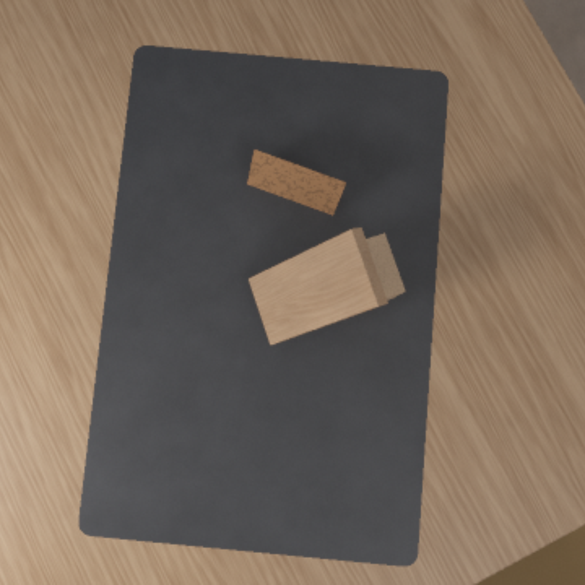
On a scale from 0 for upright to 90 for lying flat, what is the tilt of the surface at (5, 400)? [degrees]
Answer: approximately 90°
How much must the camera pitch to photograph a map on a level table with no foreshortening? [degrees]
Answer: approximately 7°
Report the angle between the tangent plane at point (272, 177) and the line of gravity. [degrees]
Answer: approximately 24°
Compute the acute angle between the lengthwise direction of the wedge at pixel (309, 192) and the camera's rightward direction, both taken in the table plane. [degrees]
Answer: approximately 20°
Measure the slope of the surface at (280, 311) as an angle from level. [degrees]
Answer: approximately 47°
